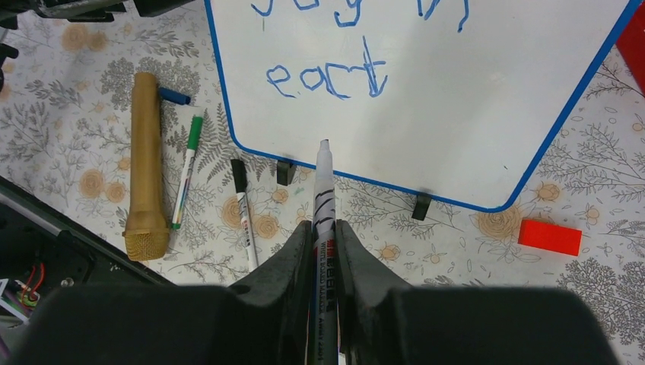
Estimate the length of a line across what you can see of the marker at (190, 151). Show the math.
True size: about 15.5 cm
Opposite edges: (176, 229), (199, 108)
Size in pixels = sqrt((199 - 176)^2 + (229 - 108)^2) = 123 px
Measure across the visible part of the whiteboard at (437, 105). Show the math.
True size: about 30.4 cm
Opposite edges: (225, 105), (573, 105)
Size in pixels = 573 - 225 = 348 px
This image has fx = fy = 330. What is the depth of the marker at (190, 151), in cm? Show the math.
Distance = focal length * true size / size in pixels = 330 * 15.5 / 123 = 41.6 cm
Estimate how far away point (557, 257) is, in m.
0.326
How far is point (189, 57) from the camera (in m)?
0.431
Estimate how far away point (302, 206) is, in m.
0.381
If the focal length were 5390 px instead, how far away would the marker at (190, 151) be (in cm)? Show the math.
Distance = focal length * true size / size in pixels = 5390 * 15.5 / 123 = 679.2 cm
